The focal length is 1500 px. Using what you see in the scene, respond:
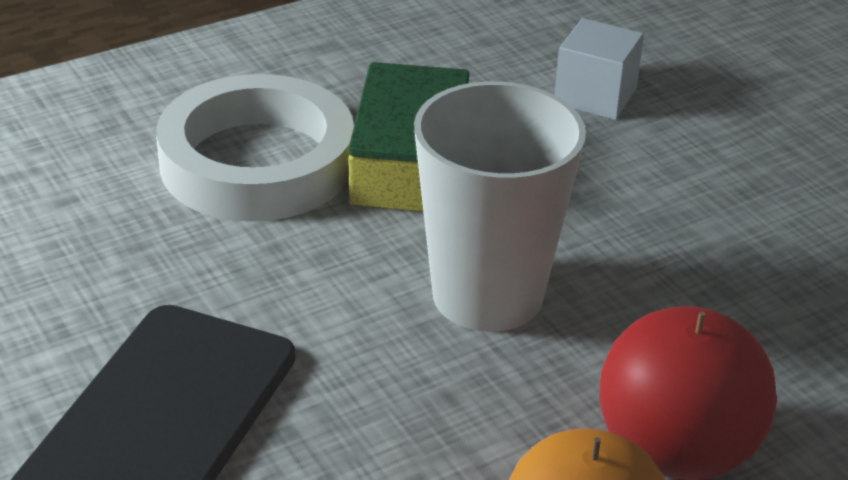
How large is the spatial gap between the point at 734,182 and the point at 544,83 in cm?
13.7

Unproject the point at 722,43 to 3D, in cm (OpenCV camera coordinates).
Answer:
(18.6, -12.2, 93.2)

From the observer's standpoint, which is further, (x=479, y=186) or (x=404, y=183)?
(x=404, y=183)

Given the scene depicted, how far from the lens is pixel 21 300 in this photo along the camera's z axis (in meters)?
0.722

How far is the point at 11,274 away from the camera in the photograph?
73.7 cm

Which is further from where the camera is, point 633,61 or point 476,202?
point 633,61

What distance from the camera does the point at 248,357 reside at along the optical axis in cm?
68.3

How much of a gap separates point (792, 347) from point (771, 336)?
0.038ft

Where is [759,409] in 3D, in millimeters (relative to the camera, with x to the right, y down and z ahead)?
(136, 69, 608)

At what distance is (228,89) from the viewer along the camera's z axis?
0.830 metres

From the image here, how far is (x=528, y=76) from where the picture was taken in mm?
895

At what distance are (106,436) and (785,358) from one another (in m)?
0.314

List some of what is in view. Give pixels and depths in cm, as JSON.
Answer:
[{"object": "block", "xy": [598, 68], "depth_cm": 84.5}, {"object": "cup", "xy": [495, 213], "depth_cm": 65.8}]

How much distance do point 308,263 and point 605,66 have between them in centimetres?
21.5

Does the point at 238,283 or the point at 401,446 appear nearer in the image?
the point at 401,446

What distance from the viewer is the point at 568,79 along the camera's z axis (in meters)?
0.858

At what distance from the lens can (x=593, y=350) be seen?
0.705 metres

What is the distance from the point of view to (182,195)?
78.3 centimetres
